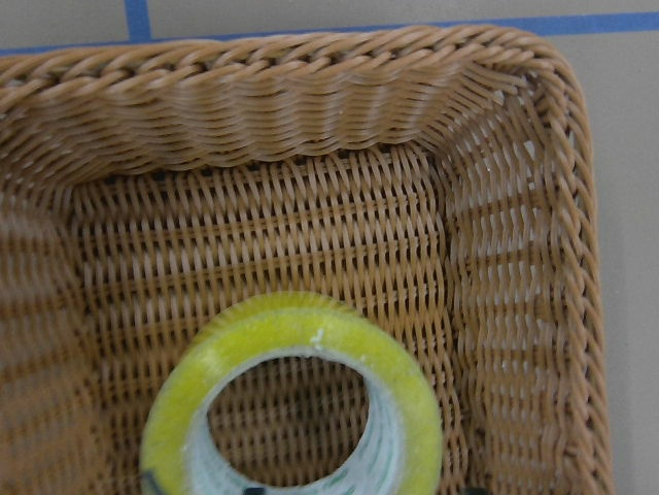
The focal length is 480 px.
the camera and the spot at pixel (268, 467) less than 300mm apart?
Yep
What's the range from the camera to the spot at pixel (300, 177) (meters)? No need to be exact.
It's roughly 0.23m from the lens.
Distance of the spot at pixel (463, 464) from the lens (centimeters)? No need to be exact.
25cm, roughly.
